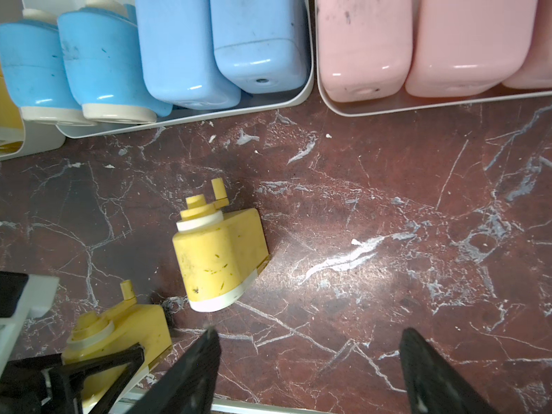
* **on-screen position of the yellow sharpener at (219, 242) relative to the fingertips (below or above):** above
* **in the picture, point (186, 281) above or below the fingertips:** above
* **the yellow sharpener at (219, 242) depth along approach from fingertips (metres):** 0.09
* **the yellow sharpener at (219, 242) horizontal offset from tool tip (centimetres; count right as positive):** -7
